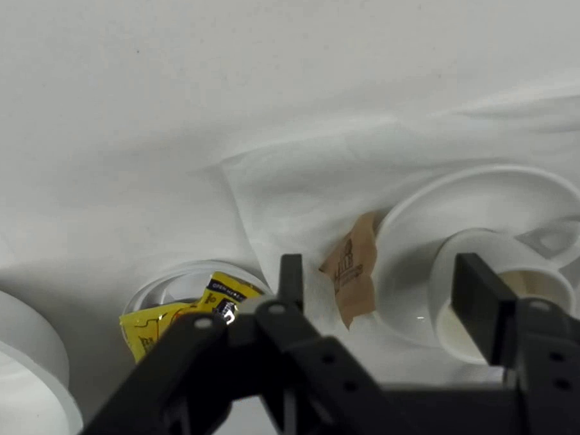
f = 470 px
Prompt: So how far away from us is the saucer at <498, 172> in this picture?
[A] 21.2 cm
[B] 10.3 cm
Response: A

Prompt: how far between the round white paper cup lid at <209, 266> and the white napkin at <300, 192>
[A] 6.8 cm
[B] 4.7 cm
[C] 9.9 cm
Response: A

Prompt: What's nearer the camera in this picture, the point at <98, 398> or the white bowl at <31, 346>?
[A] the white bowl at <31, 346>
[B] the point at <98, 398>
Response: A

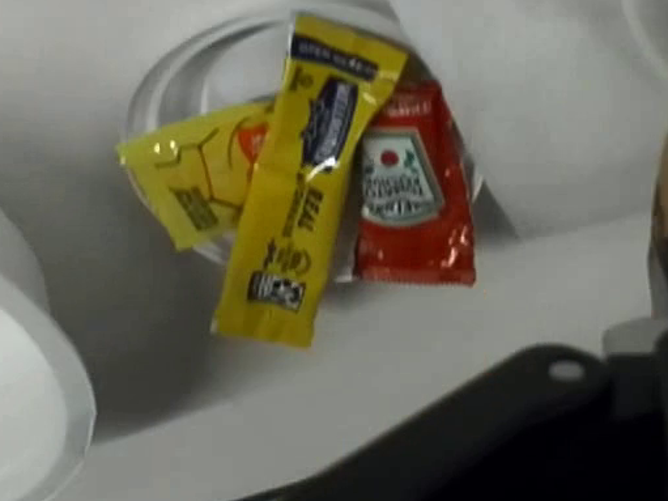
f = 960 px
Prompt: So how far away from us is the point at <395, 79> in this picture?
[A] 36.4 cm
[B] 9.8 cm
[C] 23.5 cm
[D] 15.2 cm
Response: C

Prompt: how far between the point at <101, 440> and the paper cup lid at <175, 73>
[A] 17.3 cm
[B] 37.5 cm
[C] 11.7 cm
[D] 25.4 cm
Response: A

